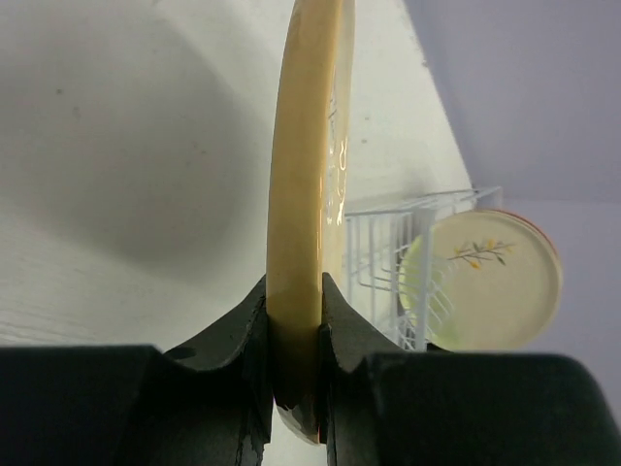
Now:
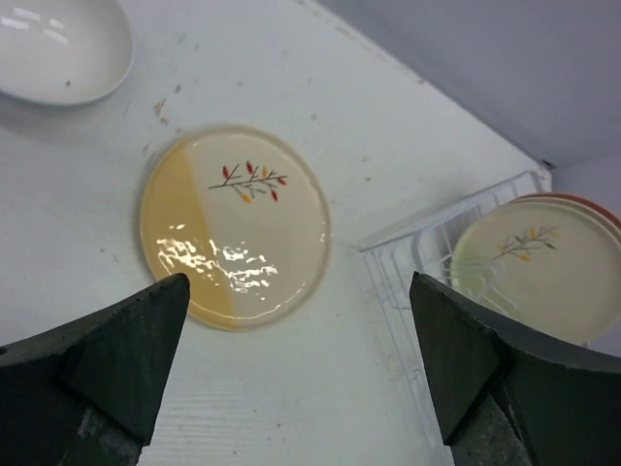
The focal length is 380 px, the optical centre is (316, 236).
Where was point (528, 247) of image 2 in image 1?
[481, 256]
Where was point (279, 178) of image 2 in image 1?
hidden
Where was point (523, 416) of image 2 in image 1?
on the gripper
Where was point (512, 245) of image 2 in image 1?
[468, 251]
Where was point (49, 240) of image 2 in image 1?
out of view
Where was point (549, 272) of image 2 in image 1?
[494, 284]
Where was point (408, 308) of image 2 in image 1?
[360, 286]
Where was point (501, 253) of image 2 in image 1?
[456, 256]
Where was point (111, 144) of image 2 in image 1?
out of view
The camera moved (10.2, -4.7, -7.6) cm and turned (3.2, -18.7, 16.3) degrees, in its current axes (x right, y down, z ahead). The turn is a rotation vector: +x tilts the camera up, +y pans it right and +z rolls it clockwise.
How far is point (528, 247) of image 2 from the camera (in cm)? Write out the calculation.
In image 1: (481, 256)
Lens distortion: small
Corrected for the turn = (481, 256) rotated by (-3.2, 18.7, -16.3) degrees = (661, 206)
Parallax in x = 661 - 528 = 133 px
Pixels from centre = 661 - 316 = 345 px
Depth = (focal length × move right - pixels from centre × move ahead) / parallax = (380 × 10.2 - 345 × (-7.6)) / 133 = (3876 - (-2622)) / 133 = 6498 / 133 = 48.9 cm
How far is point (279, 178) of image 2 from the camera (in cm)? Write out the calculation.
In image 1: hidden, so can't triangulate
Depth ≈ 42.1 cm
